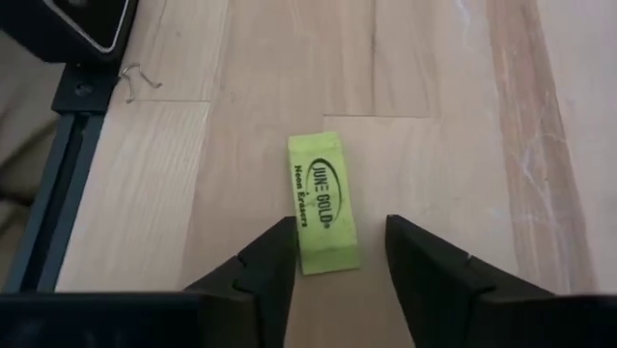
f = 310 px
viewer distance to the spot at 230,220: 10 cm
the spot at 119,108 distance to camera: 12 cm
the spot at 147,255 distance from viewpoint: 10 cm
distance from camera to the spot at 278,241: 8 cm
lens-to-spot at 82,207 distance: 11 cm
camera depth of the spot at 445,78: 12 cm
